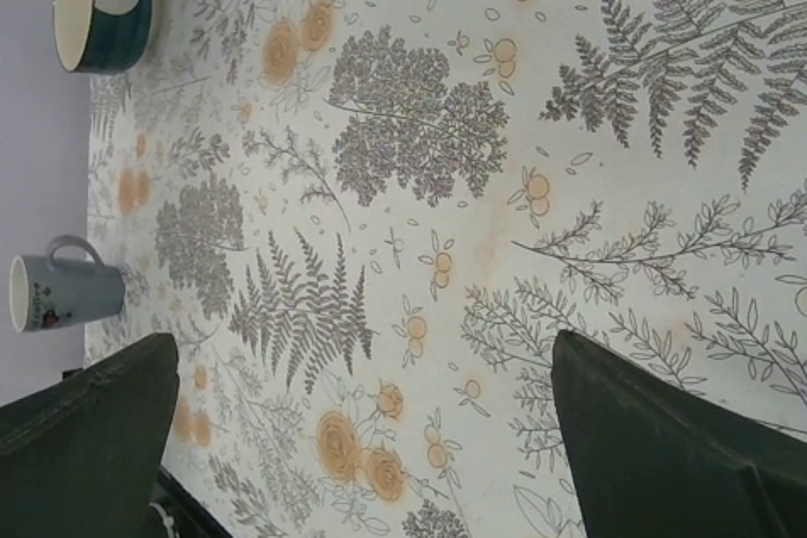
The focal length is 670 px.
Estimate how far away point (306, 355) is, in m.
0.397
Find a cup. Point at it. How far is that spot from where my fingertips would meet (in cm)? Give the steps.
Where the fingertips would meet: pixel (364, 348), depth: about 14.9 cm
Cup: pixel (58, 292), depth: about 58.4 cm
Forward = object depth - fingertip depth = 58.4 - 14.9 = 43.5 cm
Right of the fingertips: about -27.3 cm
Down from the fingertips: about 0.8 cm
Distance = sqrt(forward^2 + right^2 + down^2) = sqrt(43.5^2 + (-27.3)^2 + 0.8^2) = 51.4 cm
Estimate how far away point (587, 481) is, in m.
0.124
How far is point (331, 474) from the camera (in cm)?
38.1
